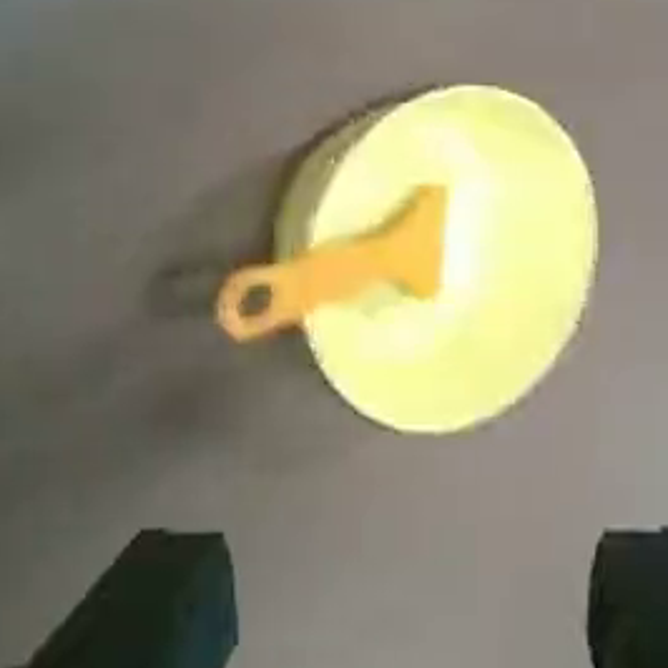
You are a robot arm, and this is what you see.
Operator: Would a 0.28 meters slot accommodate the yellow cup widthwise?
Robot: yes
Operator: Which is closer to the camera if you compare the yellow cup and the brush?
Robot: the brush
